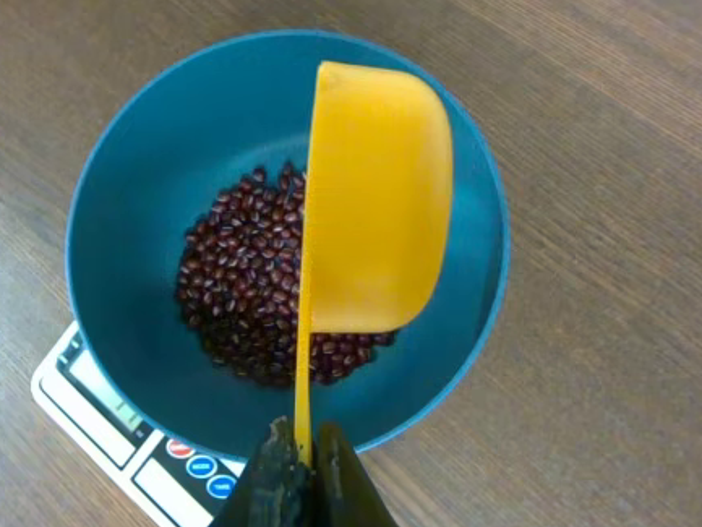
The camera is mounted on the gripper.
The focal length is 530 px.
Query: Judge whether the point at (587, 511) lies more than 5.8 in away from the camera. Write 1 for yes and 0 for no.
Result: 1
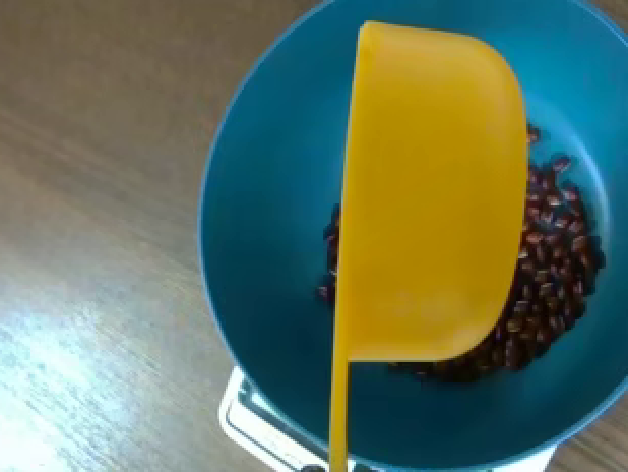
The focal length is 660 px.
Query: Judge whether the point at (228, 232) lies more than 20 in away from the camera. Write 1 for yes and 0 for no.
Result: 0
